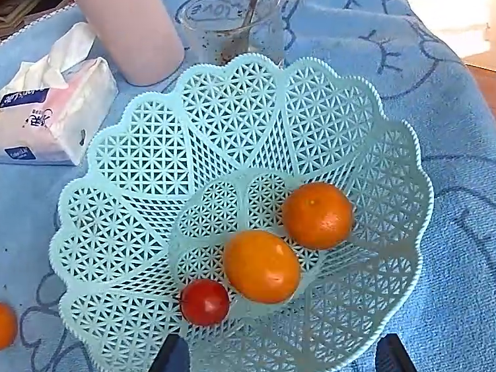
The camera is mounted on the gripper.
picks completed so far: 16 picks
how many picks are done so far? 16 picks
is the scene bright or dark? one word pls Bright
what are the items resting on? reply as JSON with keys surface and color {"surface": "cloth", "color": "blue"}
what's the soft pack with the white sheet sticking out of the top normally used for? It holds tissues for wiping hands, faces or small spills.
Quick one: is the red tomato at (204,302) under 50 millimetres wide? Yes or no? yes
